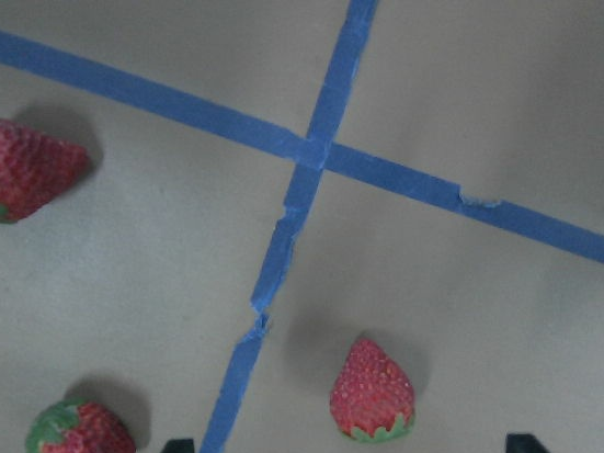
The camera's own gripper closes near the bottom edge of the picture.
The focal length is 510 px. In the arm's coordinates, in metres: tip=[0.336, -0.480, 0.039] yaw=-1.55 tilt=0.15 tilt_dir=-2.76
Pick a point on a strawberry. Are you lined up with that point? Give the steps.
Strawberry: at (79, 443)
Where the gripper would land: (340, 414)
Offset right in the picture ~ -0.091 m
Offset up in the picture ~ -0.006 m
Picture right, in the arm's axes = (cos(yaw), sin(yaw)) = (cos(-1.55), sin(-1.55)) = (0.021, -1.000)
Picture up, in the arm's axes = (-sin(yaw), cos(yaw)) = (1.000, 0.021)
Move = offset right * picture right + offset up * picture up = -0.091 * (0.021, -1.000) + (-0.006) * (1.000, 0.021) = (-0.008, 0.091) m
Goal = tip + move = (0.336, -0.480) + (-0.008, 0.091) = (0.328, -0.389) m
Distance to move = sqrt((-0.008)**2 + 0.091**2) = 0.091 m
Lined up (within 0.02 m)? 0.091 >= 0.02, so no
